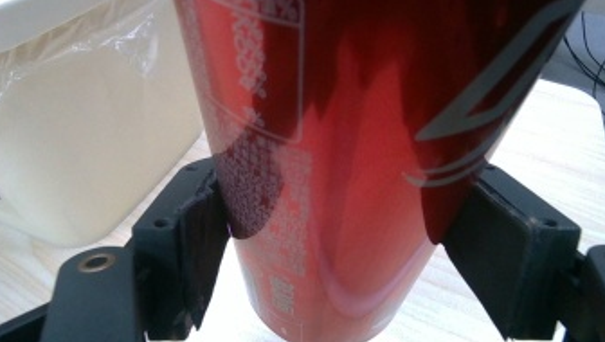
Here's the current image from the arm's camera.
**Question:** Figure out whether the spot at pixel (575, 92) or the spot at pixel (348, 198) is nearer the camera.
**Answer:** the spot at pixel (348, 198)

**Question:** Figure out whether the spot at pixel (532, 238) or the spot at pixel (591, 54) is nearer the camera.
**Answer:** the spot at pixel (532, 238)

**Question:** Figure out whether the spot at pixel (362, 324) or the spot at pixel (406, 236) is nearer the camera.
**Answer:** the spot at pixel (406, 236)

